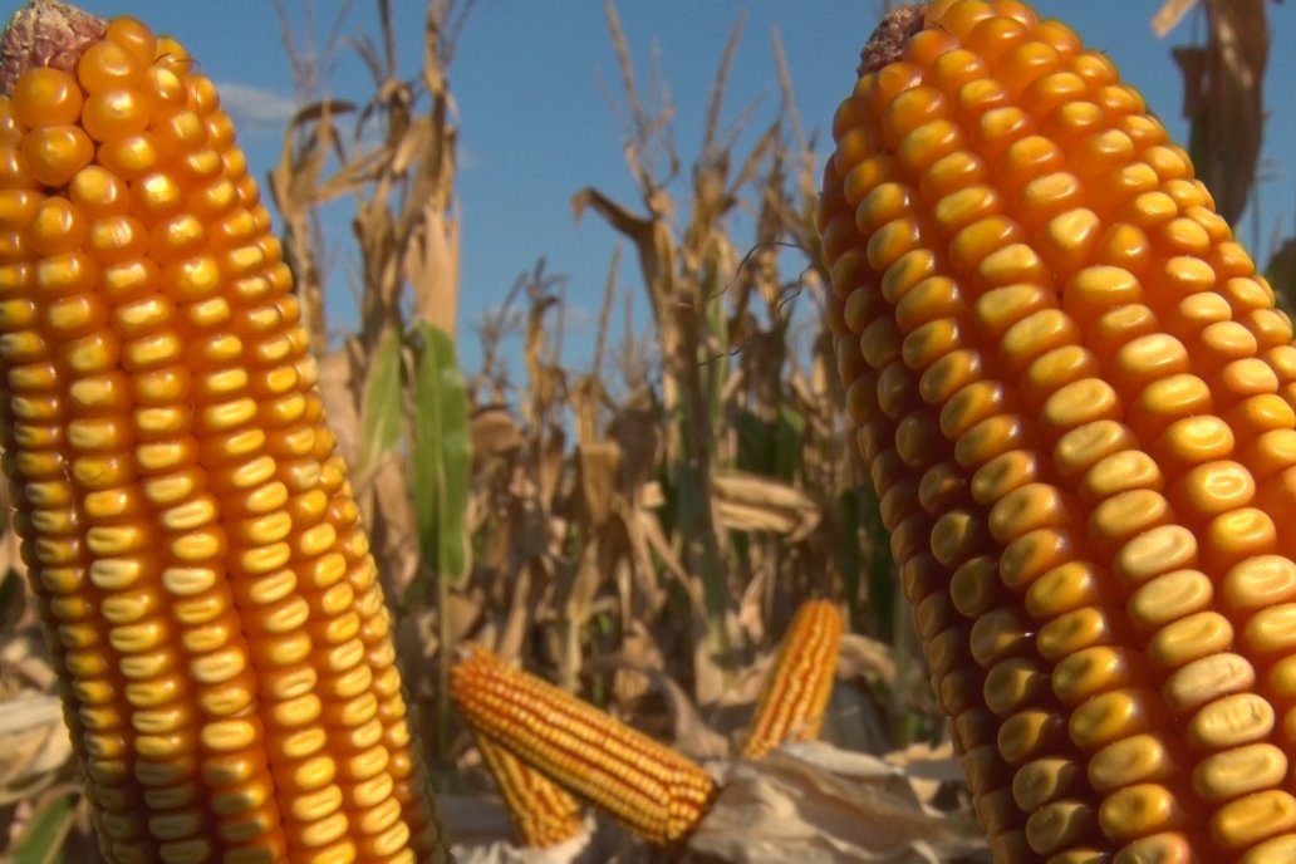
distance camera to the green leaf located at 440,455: 2.6 m
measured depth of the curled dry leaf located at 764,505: 3.0 m
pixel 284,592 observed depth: 1.5 m
